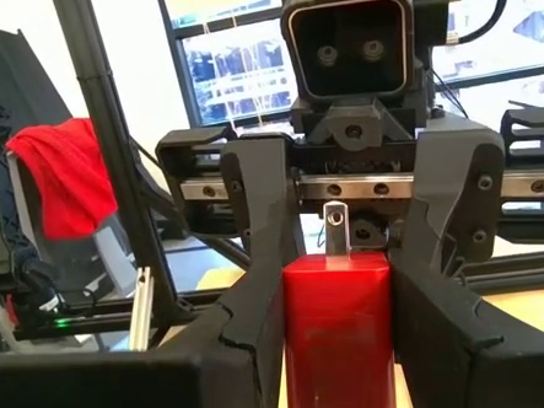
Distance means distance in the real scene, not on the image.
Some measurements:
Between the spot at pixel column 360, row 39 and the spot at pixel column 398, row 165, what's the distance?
That's roughly 5.1 centimetres.
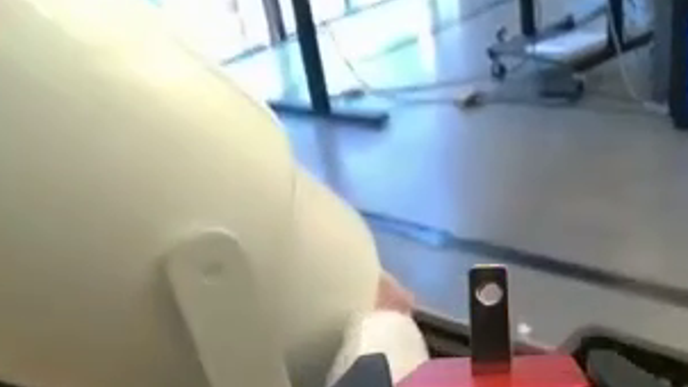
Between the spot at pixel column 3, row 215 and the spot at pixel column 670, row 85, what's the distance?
That's roughly 266.6 centimetres.
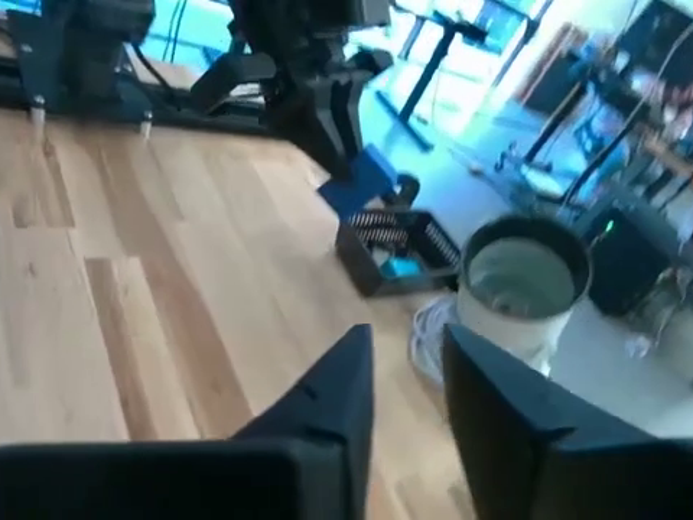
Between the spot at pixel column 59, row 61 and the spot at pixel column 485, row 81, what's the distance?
That's roughly 488.9 centimetres.
